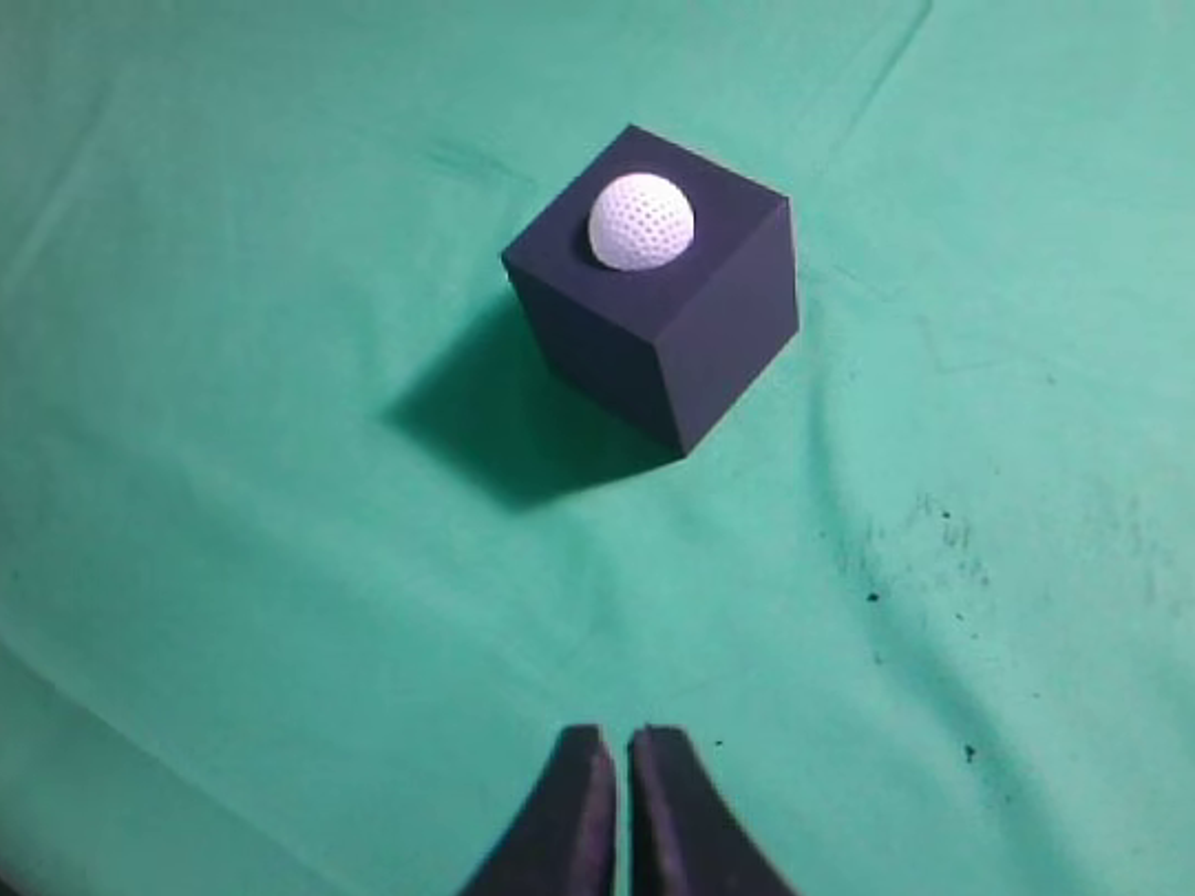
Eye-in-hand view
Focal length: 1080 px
The straight-line distance between the ball at pixel x=639, y=221 and the cube at pixel x=672, y=321 is 40 mm.
The physical width of the ball comes out to 39 mm.
The real width of the cube is roughly 113 mm.
